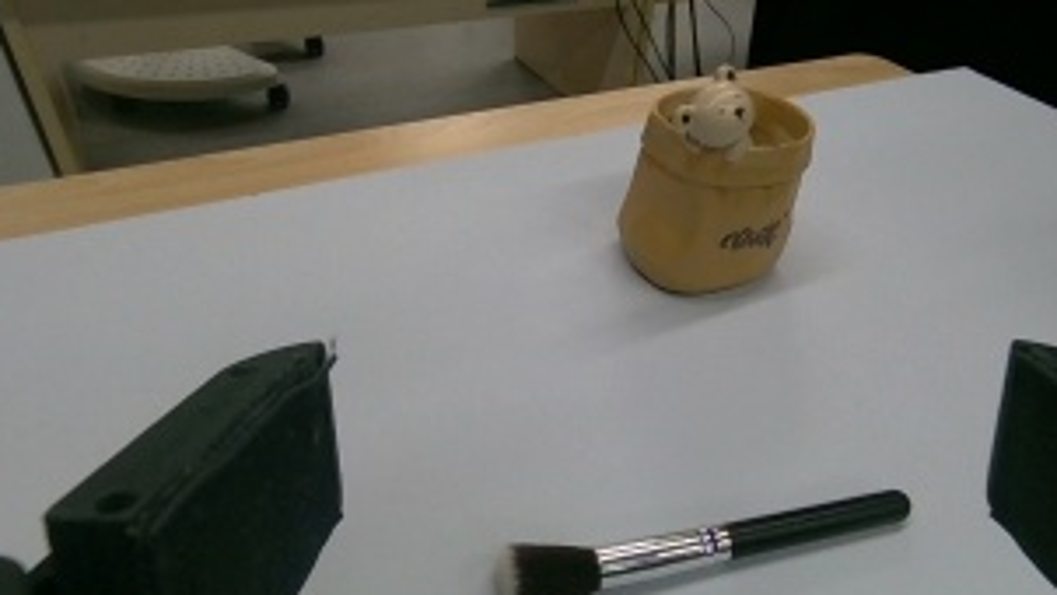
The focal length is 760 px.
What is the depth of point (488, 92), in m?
2.039
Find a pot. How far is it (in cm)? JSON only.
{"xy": [715, 190], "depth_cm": 33.2}
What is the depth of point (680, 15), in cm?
190.8
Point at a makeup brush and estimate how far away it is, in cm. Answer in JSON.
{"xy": [691, 544], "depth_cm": 24.7}
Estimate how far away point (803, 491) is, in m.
0.281
